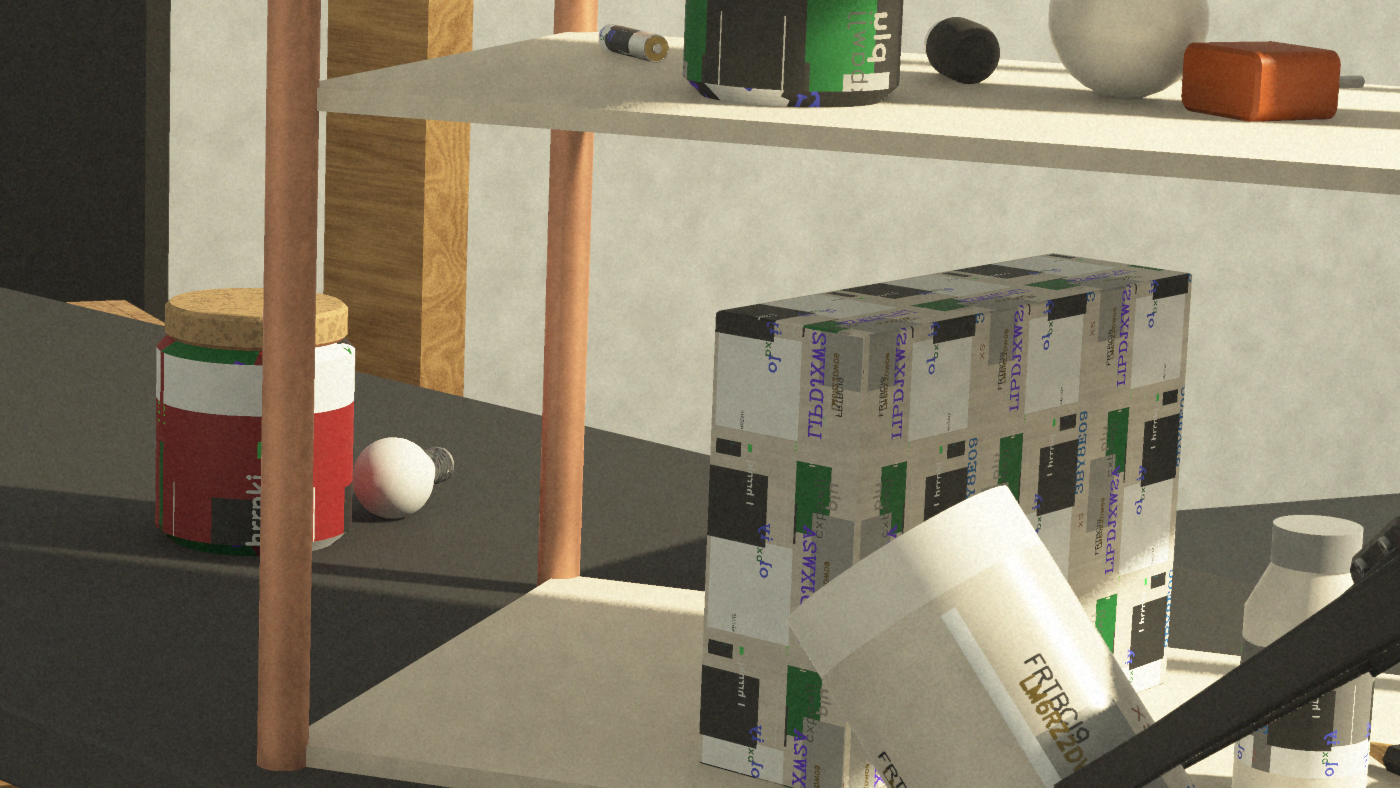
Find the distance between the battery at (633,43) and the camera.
1271 mm
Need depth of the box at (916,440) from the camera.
1141 mm
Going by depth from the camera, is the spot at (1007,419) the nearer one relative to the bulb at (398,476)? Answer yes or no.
yes
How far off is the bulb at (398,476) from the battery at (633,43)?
330 mm
